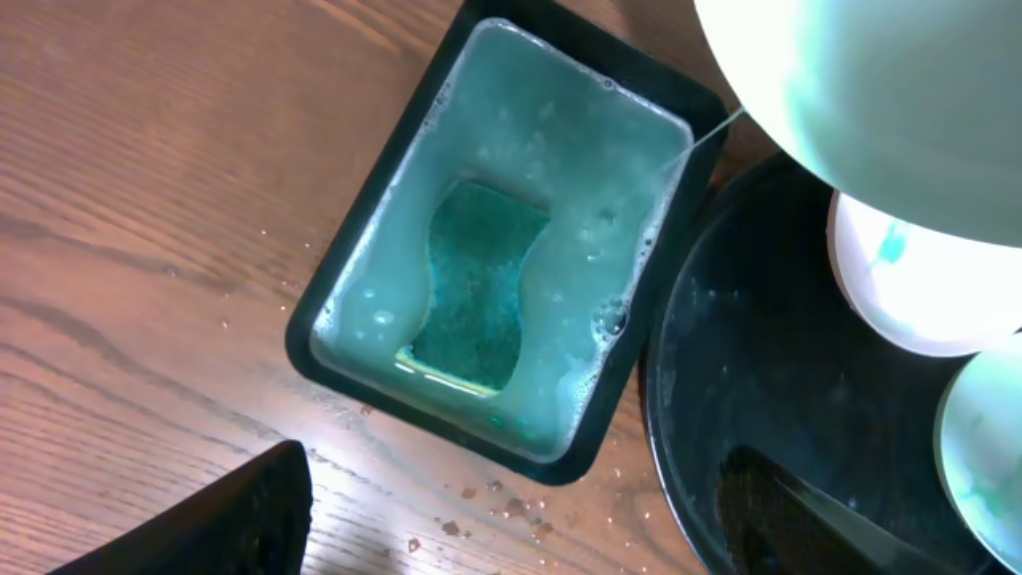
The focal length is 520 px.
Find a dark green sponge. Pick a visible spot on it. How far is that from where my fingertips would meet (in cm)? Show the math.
Where the fingertips would meet: at (509, 472), depth: about 9.5 cm
Dark green sponge: at (484, 226), depth: about 32.6 cm
Forward = object depth - fingertip depth = 32.6 - 9.5 = 23.1 cm
Right of the fingertips: about -1.8 cm
Down from the fingertips: about -7.3 cm
Straight-line distance = sqrt(forward^2 + right^2 + down^2) = sqrt(23.1^2 + (-1.8)^2 + (-7.3)^2) = 24.3 cm
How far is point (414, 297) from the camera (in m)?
0.323
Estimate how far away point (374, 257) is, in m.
0.322
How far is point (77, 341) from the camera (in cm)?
29.2
